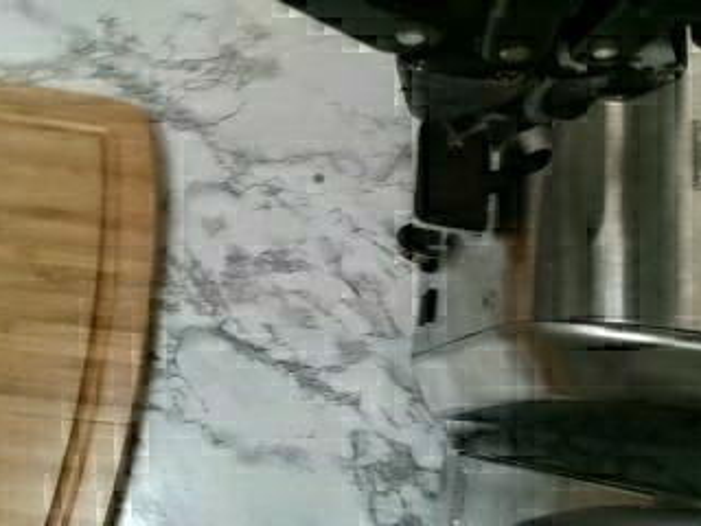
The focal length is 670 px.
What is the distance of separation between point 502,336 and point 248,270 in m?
0.181

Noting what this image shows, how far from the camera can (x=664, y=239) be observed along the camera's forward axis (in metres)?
0.196

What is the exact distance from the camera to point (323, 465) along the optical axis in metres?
0.348

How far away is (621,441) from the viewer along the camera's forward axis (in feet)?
1.201

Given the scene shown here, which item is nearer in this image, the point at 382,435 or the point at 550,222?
the point at 550,222

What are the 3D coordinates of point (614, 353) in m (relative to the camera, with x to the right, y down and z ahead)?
(0.077, 0.027, 0.198)

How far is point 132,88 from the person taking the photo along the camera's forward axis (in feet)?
1.251

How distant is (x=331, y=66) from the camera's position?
0.396m

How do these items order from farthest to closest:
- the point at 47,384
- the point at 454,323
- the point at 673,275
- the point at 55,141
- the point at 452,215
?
1. the point at 55,141
2. the point at 47,384
3. the point at 454,323
4. the point at 452,215
5. the point at 673,275

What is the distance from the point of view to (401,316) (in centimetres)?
37.0

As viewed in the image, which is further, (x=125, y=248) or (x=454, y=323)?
(x=125, y=248)

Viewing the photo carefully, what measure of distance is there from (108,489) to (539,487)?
20.1 cm

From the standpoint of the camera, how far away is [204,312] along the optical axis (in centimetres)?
35.9

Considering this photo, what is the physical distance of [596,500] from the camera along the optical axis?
7.83 inches

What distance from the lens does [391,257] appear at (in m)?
0.377

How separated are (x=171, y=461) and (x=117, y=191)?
0.139 meters

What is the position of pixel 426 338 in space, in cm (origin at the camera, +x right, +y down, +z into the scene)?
(3.5, 3.5, 31.2)

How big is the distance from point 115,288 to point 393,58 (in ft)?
0.675

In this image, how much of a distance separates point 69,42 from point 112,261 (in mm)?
137

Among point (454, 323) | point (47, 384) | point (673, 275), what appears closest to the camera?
point (673, 275)

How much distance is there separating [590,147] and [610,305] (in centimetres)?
4.9

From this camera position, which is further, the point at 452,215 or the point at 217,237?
the point at 217,237

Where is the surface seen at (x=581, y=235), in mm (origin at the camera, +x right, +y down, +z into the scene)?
(71, -8, 206)
